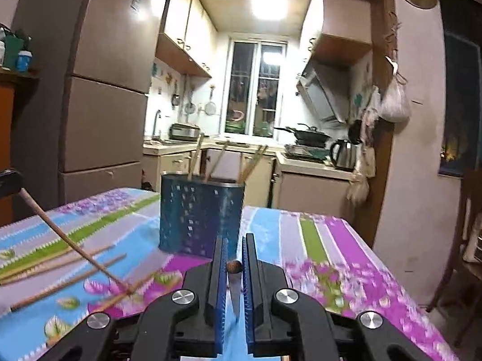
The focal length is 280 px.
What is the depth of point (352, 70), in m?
2.104
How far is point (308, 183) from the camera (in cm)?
167.3
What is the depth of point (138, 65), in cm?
119.8
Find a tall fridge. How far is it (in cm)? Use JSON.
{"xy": [89, 13], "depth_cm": 80.1}
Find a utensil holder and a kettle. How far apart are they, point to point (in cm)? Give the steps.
Utensil holder: at (199, 211), depth ≈ 46.4 cm
Kettle: at (344, 158), depth ≈ 175.3 cm
Difference across the image ≈ 82.2 cm
Depth difference = 175.3 - 46.4 = 128.9 cm
Distance = sqrt(difference across the image^2 + depth difference^2) = sqrt(82.2^2 + 128.9^2) = 152.9 cm
